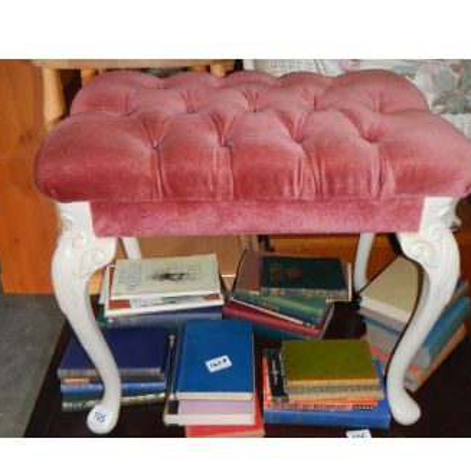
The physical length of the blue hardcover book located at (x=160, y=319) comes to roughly 0.20 meters.
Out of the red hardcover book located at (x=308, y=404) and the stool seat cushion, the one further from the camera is the red hardcover book.
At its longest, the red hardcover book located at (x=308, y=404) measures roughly 0.17 meters.
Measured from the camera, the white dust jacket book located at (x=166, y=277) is 1.32 meters away.
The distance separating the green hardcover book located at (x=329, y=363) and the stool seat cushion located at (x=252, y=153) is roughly 0.38 meters.
